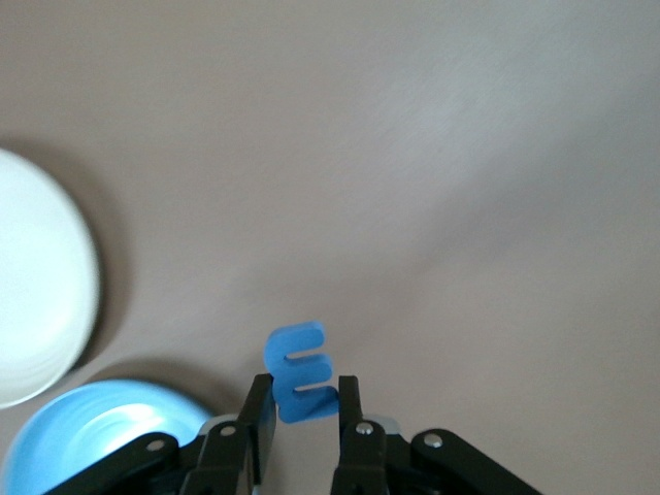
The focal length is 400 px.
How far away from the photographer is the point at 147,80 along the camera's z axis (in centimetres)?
28.5

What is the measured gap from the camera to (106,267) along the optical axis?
0.301 metres

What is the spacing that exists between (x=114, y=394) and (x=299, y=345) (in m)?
0.224

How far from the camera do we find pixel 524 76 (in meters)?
0.260

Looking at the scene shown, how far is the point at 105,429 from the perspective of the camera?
0.309 metres

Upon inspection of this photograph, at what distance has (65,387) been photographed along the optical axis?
0.313 m

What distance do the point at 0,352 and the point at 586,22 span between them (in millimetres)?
485

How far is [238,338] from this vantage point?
11.61 inches

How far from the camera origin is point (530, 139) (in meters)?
0.263

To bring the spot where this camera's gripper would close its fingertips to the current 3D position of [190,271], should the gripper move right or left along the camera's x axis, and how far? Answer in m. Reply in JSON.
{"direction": "left", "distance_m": 0.094}

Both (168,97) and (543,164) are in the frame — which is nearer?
(543,164)

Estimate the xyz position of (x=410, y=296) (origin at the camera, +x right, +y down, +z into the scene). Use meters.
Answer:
(0.055, 0.033, 0.280)

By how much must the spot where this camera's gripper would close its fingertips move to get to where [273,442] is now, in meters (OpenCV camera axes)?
(-0.033, 0.086, 0.135)

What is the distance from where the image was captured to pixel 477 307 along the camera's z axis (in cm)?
27.6

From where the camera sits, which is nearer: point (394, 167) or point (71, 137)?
point (394, 167)

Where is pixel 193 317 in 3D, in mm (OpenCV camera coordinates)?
(-104, 51, 297)

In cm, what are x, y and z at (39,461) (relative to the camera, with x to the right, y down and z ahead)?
(-22.9, 16.6, 30.9)

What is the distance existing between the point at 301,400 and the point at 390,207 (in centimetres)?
16.0

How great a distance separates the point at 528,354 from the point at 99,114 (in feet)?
1.155

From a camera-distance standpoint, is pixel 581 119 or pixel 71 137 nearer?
pixel 581 119

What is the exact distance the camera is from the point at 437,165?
0.887 ft

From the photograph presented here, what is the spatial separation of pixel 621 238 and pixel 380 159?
0.554 feet

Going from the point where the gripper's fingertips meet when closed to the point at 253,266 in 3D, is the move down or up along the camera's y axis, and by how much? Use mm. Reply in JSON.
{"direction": "up", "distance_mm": 47}

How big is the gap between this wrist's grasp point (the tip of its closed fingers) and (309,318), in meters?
0.125

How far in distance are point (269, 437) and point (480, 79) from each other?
0.248 metres
